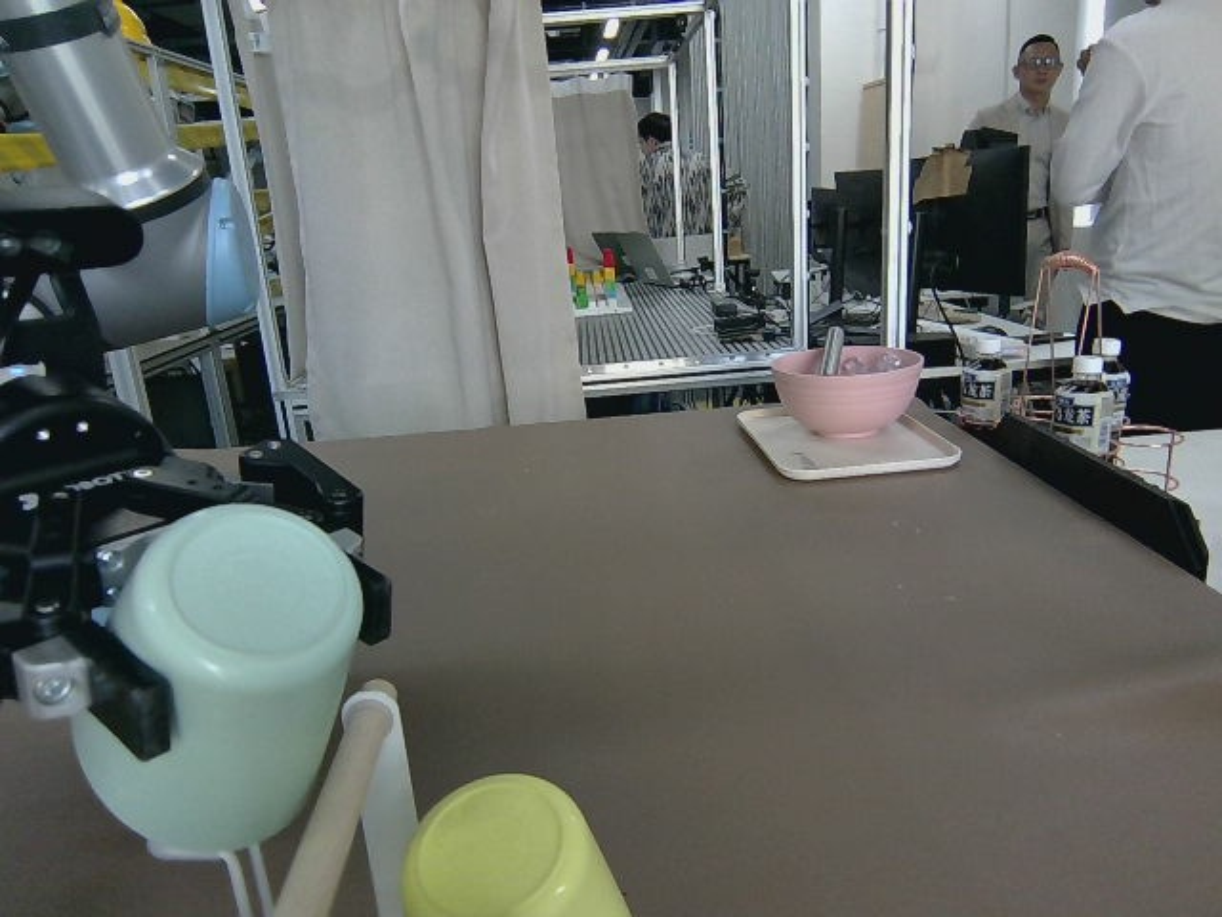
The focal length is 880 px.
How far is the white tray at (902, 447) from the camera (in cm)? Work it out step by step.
Real span ~ 25.5 cm
Edge pixels: (757, 441), (961, 453)
Apparent span = sqrt((961 - 757)**2 + (453 - 441)**2) = 204 px
Distance from the camera = focal length * real span / apparent span = 880 * 25.5 / 204 = 110.0 cm
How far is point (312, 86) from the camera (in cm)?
181.1
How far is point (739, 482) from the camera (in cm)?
103.9
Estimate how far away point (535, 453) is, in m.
1.22
